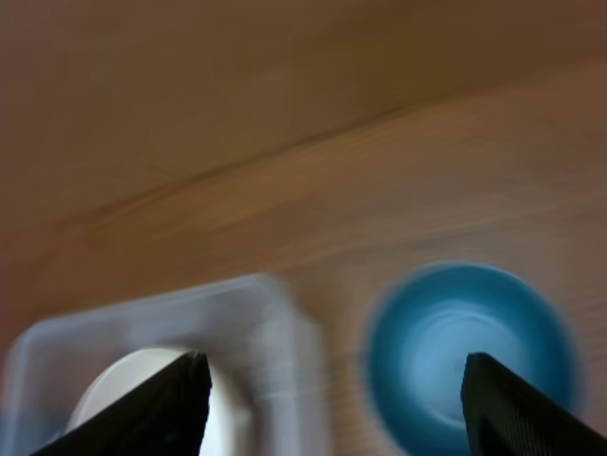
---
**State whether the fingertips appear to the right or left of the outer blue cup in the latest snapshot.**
Left

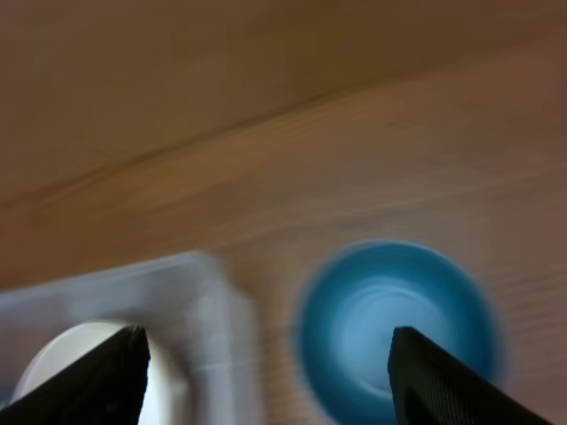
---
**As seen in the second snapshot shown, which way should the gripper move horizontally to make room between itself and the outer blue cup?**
Left

